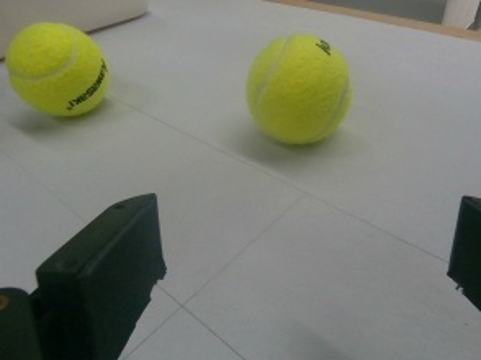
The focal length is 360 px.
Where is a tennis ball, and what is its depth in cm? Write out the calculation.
Pixel: (54, 59)
Edge pixels: (57, 23), (57, 115)
Apparent size = 115 - 23 = 92 px
True size ~ 6.4 cm
Depth = focal length * true size / apparent size = 360 * 6.4 / 92 = 25.0 cm
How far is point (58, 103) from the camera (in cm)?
25.0
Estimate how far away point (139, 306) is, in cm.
8.3
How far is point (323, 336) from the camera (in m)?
0.14
